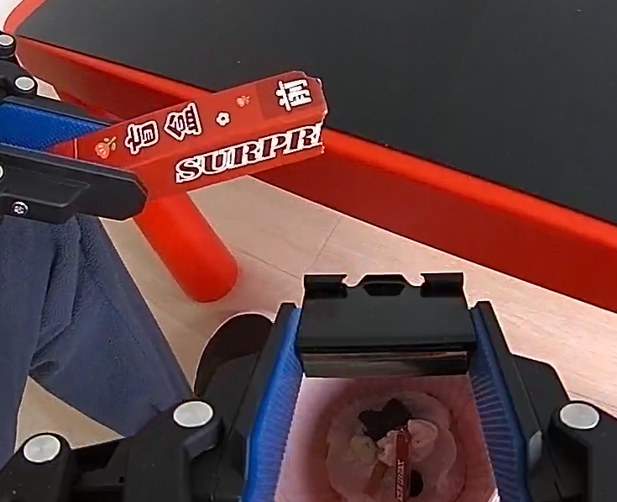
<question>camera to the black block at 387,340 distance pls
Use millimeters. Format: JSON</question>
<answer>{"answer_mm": 114}</answer>
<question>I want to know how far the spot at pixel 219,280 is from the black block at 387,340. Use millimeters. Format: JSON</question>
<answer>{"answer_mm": 598}</answer>
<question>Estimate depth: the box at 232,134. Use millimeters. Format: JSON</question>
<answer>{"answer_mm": 154}</answer>
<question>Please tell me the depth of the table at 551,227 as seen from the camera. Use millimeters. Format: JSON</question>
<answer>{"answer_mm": 167}</answer>
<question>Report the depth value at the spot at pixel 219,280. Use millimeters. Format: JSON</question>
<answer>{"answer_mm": 696}</answer>
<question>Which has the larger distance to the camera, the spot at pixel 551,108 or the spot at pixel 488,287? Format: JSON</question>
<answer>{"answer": "spot at pixel 488,287"}</answer>
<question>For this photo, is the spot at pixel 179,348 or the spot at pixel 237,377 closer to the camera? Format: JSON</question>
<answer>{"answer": "spot at pixel 237,377"}</answer>
